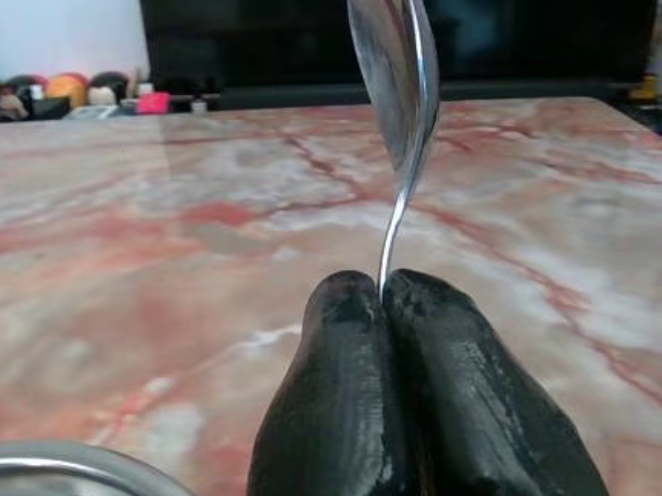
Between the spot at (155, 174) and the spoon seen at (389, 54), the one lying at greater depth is the spot at (155, 174).
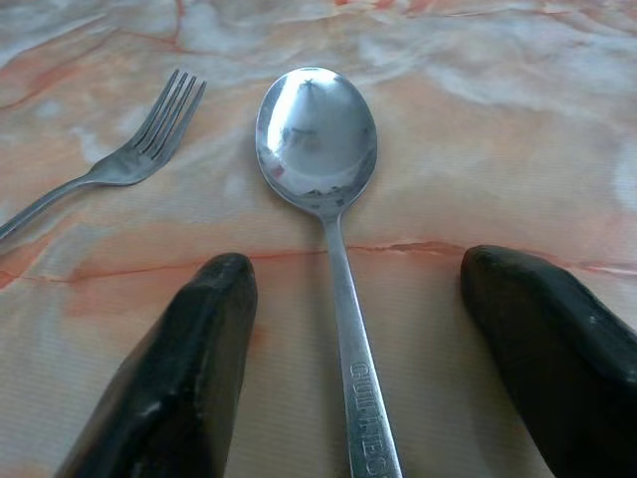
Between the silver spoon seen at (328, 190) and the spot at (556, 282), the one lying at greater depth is the silver spoon seen at (328, 190).
